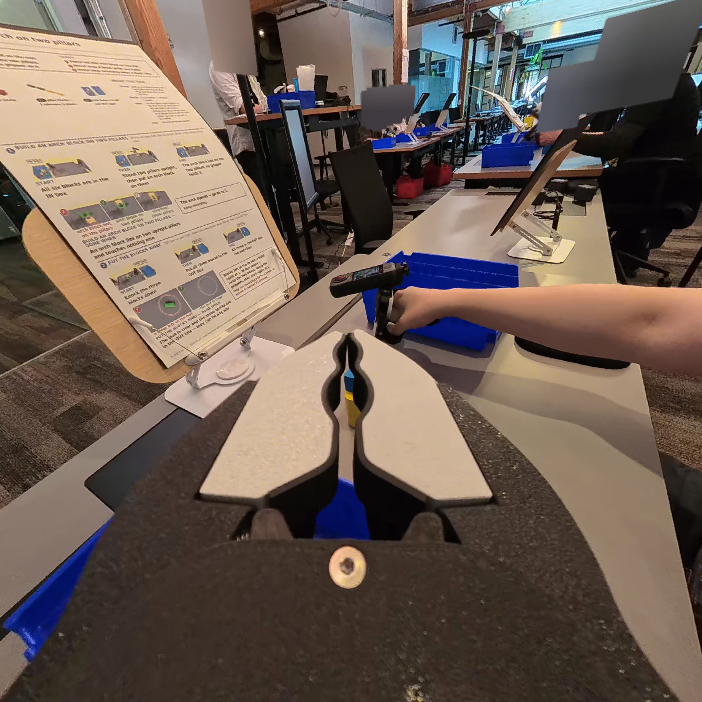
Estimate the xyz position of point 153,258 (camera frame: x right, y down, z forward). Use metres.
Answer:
(-0.260, -0.122, 0.407)

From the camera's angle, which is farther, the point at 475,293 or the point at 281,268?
the point at 281,268

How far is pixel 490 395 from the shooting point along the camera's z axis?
0.509m

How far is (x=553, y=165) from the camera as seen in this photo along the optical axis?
2.959ft

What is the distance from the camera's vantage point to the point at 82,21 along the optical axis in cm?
286.8

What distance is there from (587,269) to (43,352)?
10.399 feet

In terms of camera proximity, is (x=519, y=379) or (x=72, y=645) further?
(x=519, y=379)

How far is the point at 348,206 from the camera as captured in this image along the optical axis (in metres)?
1.485

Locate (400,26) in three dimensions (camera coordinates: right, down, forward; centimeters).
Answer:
(80.8, -520.3, 494.4)

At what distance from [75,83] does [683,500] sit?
104.2 centimetres

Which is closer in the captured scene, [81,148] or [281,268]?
[81,148]

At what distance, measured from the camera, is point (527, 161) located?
179.3 centimetres

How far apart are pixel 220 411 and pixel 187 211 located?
0.468 meters

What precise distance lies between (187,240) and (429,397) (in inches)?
18.46

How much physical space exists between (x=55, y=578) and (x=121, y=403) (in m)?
1.715

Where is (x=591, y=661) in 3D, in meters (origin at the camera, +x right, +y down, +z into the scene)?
(0.032, 0.041, 0.040)

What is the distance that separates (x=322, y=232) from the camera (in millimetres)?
3761

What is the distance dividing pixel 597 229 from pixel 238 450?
4.962 feet

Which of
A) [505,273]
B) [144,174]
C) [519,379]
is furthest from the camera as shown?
[505,273]

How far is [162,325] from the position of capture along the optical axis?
0.409 meters

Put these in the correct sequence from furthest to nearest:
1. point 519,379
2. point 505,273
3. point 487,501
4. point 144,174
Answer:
point 505,273 → point 519,379 → point 144,174 → point 487,501

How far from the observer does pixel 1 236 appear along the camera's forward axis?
456.8 centimetres

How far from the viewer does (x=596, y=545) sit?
325 millimetres
